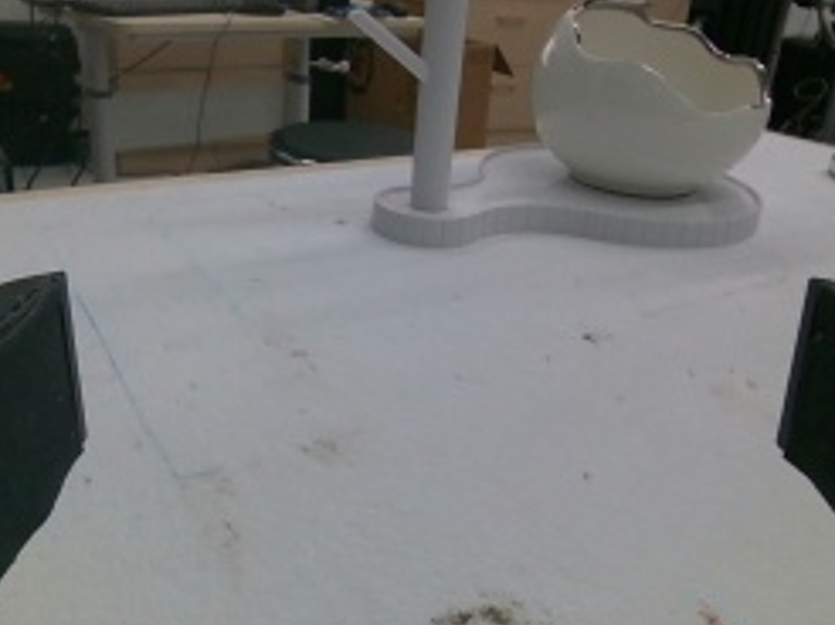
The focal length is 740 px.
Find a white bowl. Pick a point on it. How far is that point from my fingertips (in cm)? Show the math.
Where the fingertips would meet: at (419, 313), depth ≈ 11.4 cm
White bowl: at (653, 103), depth ≈ 38.7 cm
Ahead = object depth - fingertip depth = 38.7 - 11.4 = 27.3 cm
Right of the fingertips ≈ 14.6 cm
Down from the fingertips ≈ -9.2 cm
Distance = √(ahead² + right² + down²) = √(27.3² + 14.6² + (-9.2)²) = 32.3 cm
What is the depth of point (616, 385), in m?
0.26
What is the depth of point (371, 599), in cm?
16.8
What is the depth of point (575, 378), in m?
0.26
